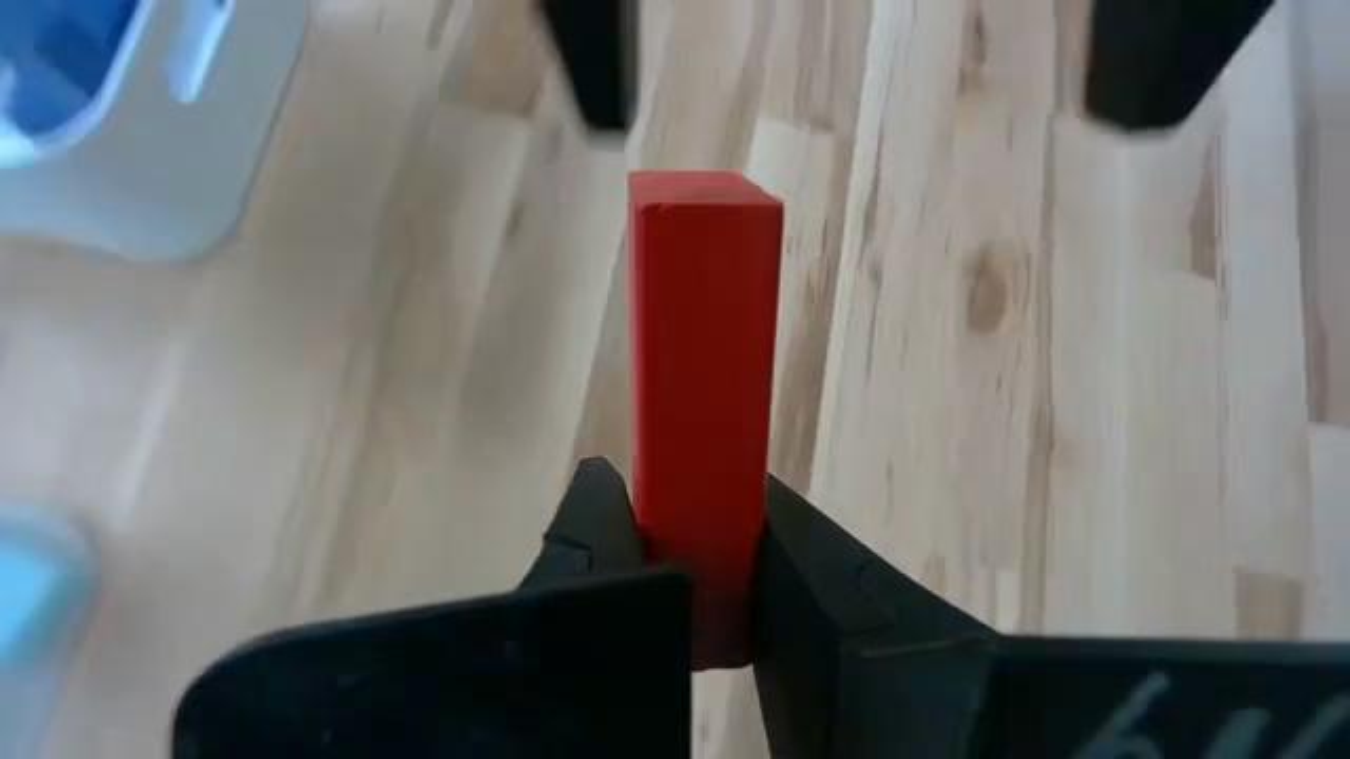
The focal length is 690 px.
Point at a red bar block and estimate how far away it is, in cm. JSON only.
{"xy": [705, 243], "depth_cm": 6.7}
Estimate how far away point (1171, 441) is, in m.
0.29
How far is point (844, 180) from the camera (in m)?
0.29
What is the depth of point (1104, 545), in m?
0.27
